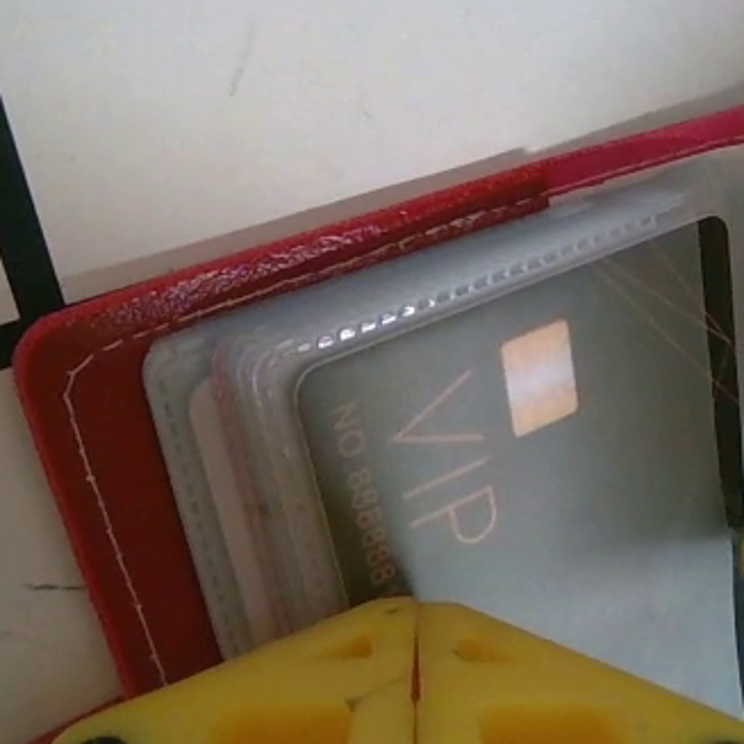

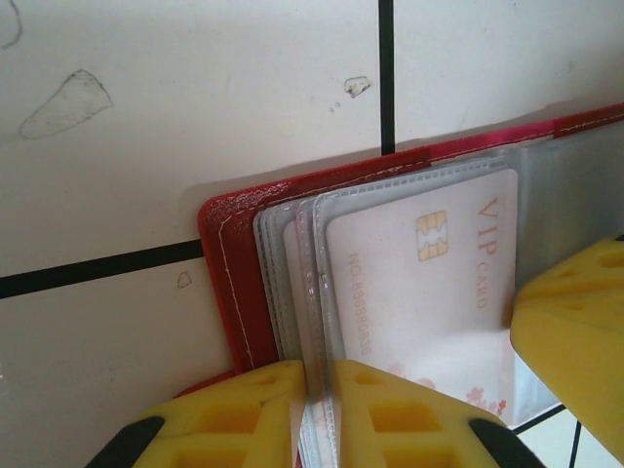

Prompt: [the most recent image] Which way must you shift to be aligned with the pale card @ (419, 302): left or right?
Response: right

